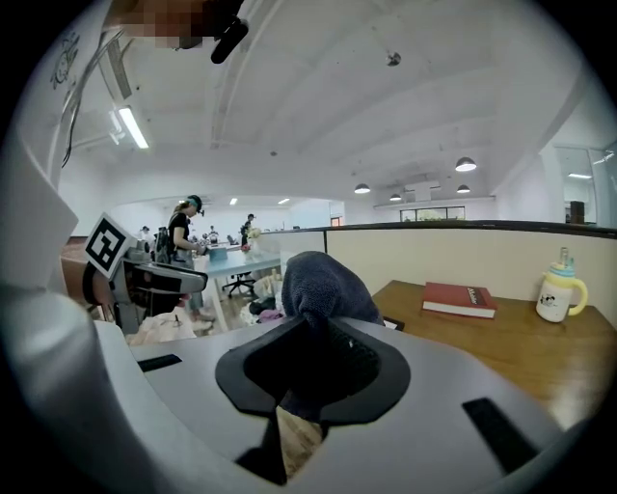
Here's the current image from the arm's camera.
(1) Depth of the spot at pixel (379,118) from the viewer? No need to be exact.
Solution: 2.4 m
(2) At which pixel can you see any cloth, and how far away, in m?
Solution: (322,290), 0.1 m
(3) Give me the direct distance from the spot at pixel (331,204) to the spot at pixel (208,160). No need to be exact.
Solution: 4.4 m
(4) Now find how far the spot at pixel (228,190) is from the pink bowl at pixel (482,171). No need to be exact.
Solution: I'd need a view that shows the pink bowl, and this one doesn't.
